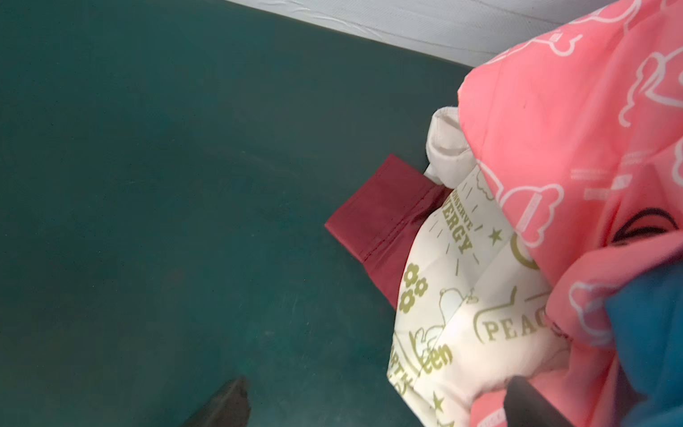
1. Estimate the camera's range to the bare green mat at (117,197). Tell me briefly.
The distance between the lens and the bare green mat at (117,197) is 34.2 cm.
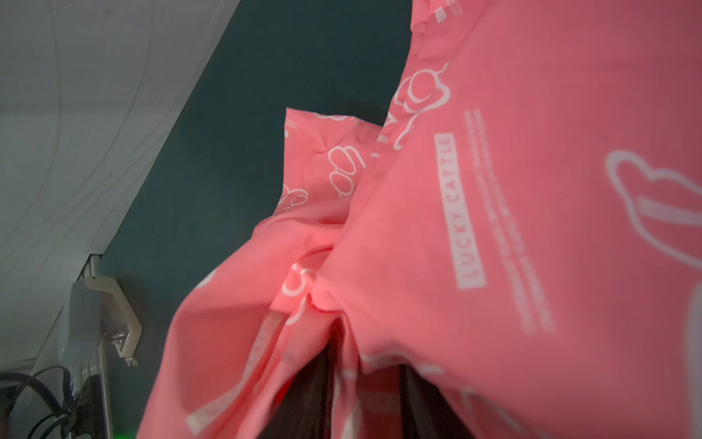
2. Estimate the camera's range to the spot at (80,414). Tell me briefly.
The distance between the lens and the spot at (80,414) is 34.8 cm.
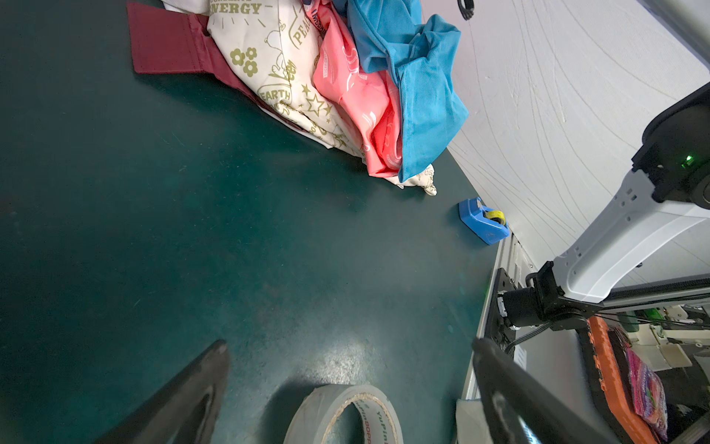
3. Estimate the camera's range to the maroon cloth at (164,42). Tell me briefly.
The distance between the lens and the maroon cloth at (164,42) is 26.3 cm.
